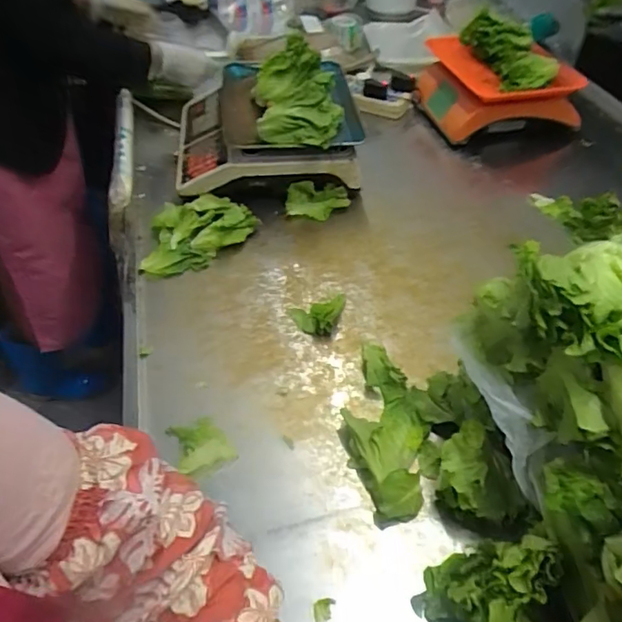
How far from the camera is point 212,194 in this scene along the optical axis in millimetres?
875

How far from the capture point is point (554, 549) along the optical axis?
1.381 ft

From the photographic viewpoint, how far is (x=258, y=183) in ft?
2.863

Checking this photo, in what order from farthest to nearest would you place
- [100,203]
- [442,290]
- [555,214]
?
[100,203] → [555,214] → [442,290]

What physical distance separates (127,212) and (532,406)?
26.05 inches

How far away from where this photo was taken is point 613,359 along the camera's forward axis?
0.403 m

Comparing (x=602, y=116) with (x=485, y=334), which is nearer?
(x=485, y=334)

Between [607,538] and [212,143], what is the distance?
0.775 metres

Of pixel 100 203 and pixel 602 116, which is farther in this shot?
pixel 100 203

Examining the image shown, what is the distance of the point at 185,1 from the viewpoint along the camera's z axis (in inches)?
52.00

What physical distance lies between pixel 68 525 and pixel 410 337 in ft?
1.653

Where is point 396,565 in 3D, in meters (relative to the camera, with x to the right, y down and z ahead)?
(0.085, 0.253, 0.529)

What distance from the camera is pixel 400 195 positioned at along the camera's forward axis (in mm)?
991

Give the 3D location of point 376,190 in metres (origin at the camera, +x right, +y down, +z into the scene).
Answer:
(0.120, -0.221, 0.978)

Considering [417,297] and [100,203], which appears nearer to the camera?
[417,297]

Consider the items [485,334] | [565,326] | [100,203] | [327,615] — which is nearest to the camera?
[565,326]

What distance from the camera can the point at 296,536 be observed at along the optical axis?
1.770 feet

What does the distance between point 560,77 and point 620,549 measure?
867 millimetres

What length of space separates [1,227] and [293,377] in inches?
30.02

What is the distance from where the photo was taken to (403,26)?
1.414 m

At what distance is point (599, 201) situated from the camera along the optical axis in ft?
2.622

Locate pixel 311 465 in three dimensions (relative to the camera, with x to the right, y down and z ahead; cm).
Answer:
(0.0, 17.1, 58.8)

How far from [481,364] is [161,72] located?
85.8cm
